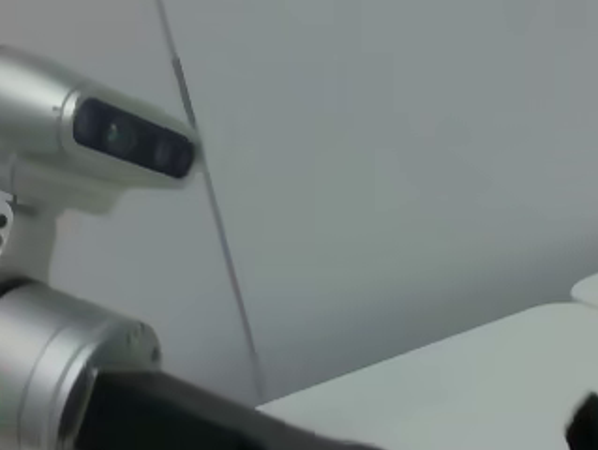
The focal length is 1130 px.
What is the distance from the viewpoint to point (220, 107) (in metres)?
0.759

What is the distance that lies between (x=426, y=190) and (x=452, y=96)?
0.070 meters

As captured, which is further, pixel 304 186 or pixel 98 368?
pixel 304 186

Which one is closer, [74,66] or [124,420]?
[124,420]

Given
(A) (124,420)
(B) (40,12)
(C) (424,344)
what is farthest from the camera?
(C) (424,344)

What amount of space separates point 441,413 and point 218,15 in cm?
29.4

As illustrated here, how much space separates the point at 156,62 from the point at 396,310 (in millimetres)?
252

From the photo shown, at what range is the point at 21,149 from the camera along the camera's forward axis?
1.357ft

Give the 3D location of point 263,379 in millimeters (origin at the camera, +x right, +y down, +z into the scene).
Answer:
(-25, 110, 811)

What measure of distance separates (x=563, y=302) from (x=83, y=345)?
0.538m

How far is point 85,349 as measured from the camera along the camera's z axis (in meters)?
0.405

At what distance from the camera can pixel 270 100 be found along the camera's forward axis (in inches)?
30.21

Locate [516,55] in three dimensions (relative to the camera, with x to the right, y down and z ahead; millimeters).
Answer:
(157, -123, 814)

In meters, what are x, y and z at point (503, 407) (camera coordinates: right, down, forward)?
(0.118, 0.105, 0.655)

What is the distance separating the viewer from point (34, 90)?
1.340 ft

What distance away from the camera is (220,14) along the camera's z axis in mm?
745

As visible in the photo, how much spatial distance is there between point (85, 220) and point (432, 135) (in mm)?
250

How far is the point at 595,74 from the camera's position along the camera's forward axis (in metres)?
0.836

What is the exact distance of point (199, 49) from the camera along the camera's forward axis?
2.448 feet

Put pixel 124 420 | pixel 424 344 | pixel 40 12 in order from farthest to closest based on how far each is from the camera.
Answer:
pixel 424 344
pixel 40 12
pixel 124 420

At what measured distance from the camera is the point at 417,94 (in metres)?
0.798

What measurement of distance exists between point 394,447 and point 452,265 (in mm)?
224

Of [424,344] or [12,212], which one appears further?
[424,344]
